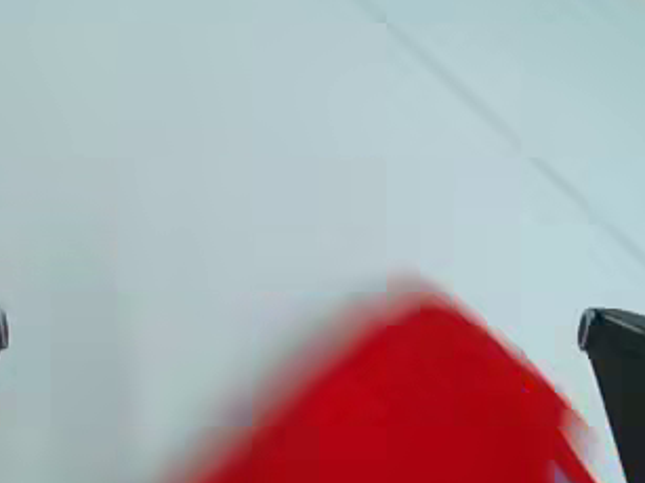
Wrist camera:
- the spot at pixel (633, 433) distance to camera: 9.4 cm
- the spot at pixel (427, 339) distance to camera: 24.0 cm
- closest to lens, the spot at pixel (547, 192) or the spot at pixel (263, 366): the spot at pixel (263, 366)
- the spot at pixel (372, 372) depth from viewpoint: 22.3 cm
